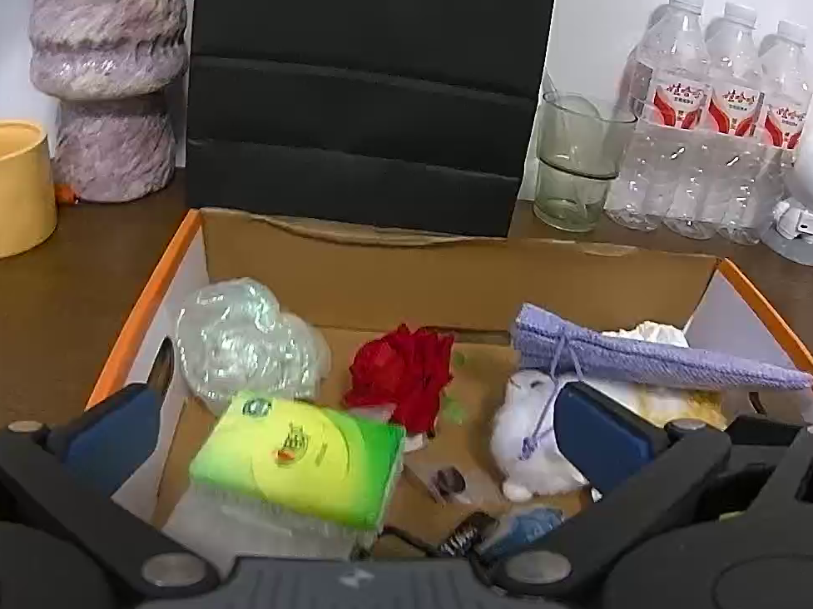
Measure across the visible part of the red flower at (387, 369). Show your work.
Real size ≈ 4.5 cm
Opposite edges: (353, 357), (444, 390)
Size in pixels = √((444 - 353)² + (390 - 357)²) = 97 px
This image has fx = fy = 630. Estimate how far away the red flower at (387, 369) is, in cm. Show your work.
Depth = focal length · real size / size in pixels = 630 · 4.5 / 97 = 29.2 cm
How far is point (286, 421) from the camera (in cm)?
21.7
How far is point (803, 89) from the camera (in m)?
0.472
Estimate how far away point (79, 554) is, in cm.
5.8
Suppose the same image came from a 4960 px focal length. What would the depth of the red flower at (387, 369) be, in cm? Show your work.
Depth = focal length · real size / size in pixels = 4960 · 4.5 / 97 = 230.1 cm
